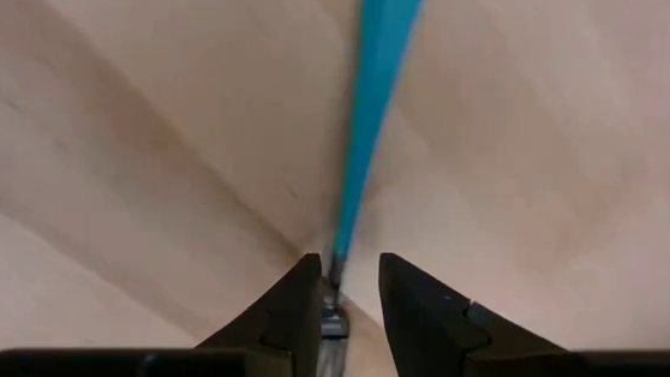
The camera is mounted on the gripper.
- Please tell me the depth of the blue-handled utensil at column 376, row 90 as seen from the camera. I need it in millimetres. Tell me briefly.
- Roughly 90 mm from the viewpoint.
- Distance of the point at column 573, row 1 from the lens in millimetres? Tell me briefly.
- 87 mm or so.
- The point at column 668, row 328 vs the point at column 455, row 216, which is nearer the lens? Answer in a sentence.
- That would be the point at column 455, row 216.
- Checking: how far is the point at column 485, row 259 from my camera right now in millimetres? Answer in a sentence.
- It's about 118 mm away.
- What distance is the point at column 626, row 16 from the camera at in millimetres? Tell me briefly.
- Looks like 91 mm.
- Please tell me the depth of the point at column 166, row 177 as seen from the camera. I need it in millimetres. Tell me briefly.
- Looks like 94 mm.
